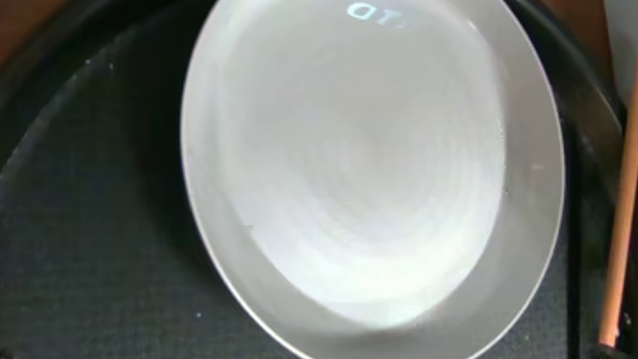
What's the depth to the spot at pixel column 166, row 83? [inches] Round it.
Its depth is about 9 inches.
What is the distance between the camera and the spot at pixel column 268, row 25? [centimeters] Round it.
Roughly 23 centimeters from the viewpoint.
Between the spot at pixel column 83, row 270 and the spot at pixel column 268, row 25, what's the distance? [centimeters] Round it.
Somewhere around 12 centimeters.
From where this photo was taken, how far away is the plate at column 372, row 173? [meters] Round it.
Maybe 0.25 meters.
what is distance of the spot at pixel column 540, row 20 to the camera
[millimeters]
It's 290 millimeters away.
